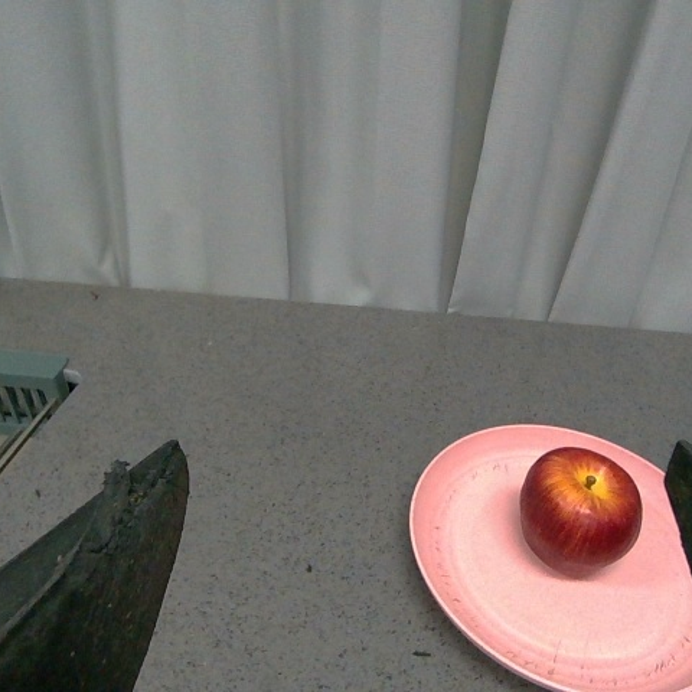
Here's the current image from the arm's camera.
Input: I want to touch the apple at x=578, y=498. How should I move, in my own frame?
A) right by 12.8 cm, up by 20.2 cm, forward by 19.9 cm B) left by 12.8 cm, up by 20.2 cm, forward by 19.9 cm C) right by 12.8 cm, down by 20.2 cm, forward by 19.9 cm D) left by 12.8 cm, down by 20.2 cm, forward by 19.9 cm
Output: C
